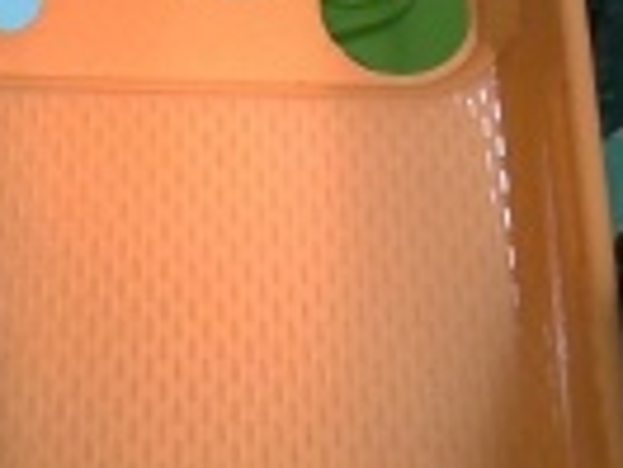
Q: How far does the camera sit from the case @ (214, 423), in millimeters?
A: 88 millimeters
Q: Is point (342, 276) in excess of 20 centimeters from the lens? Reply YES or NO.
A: NO
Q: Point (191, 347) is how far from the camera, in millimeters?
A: 90 millimeters
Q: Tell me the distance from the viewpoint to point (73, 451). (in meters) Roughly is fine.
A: 0.09 meters
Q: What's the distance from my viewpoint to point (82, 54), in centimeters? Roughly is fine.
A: 10 centimeters
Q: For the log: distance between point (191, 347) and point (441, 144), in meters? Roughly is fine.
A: 0.03 meters
